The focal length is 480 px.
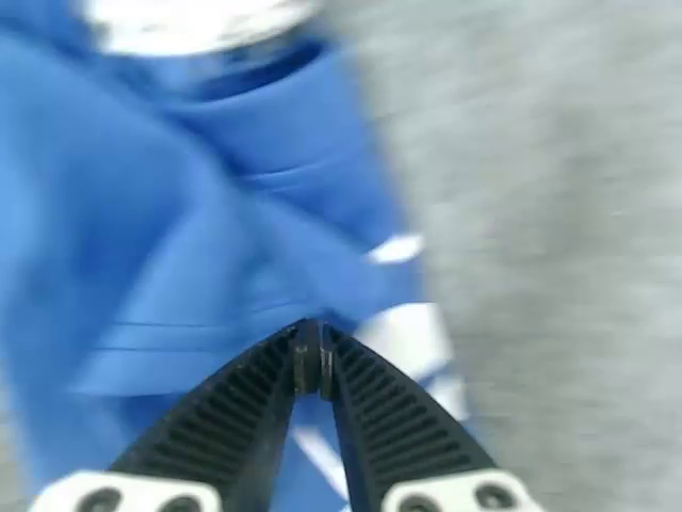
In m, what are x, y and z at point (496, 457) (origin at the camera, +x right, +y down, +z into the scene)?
(0.051, 0.071, 0.170)

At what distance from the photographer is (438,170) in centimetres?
14.2

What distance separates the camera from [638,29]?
0.140 meters

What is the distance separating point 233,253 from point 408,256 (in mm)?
50

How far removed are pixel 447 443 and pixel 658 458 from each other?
0.145 meters

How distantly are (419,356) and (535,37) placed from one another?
9.7 centimetres

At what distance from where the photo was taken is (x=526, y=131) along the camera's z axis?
14.3 cm

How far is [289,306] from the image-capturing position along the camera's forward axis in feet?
0.434

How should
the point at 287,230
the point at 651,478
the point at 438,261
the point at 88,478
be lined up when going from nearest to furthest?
the point at 88,478 → the point at 287,230 → the point at 438,261 → the point at 651,478

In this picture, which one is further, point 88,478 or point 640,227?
point 640,227

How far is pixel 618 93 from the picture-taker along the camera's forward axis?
144 mm

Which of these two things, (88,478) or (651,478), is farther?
(651,478)

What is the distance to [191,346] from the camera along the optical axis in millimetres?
129

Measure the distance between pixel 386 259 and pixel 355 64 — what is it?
0.054 metres

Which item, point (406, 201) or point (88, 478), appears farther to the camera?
point (406, 201)

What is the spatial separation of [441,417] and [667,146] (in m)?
0.120

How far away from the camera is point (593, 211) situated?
0.153 metres

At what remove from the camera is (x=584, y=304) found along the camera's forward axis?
0.529ft

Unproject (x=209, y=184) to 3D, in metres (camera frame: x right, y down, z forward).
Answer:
(-0.036, -0.018, 0.120)

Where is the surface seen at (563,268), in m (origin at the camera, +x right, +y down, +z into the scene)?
(0.069, 0.004, 0.156)

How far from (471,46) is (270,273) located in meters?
0.084

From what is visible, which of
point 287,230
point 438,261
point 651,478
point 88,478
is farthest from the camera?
point 651,478

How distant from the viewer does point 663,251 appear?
0.161 meters
